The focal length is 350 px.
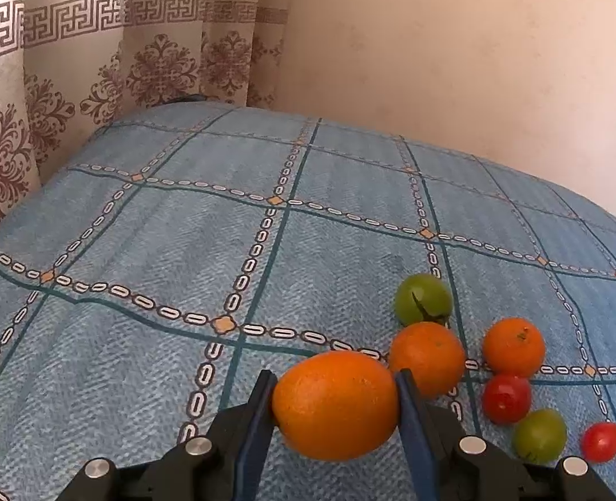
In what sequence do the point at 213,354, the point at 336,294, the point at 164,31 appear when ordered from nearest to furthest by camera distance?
the point at 213,354 < the point at 336,294 < the point at 164,31

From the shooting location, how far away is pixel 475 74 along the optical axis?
0.94 metres

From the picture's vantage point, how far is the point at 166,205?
25.5 centimetres

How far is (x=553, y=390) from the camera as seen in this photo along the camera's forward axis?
170 mm

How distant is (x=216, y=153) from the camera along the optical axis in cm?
33.7

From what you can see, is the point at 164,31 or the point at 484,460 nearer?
the point at 484,460

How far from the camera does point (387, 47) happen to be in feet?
3.14

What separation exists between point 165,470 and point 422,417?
0.07 metres

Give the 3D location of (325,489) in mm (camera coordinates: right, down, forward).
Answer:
(6, 96, 119)

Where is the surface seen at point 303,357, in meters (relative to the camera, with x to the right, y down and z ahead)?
(-0.003, 0.053, 0.168)

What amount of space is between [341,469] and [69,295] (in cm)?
17.5

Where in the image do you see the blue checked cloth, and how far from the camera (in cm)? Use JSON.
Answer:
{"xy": [168, 255], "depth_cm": 21.2}

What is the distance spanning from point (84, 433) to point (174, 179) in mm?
220

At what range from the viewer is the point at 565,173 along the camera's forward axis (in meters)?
1.04

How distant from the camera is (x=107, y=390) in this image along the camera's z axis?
0.14 m

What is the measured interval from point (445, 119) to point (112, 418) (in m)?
1.19

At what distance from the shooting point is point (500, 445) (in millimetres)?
140
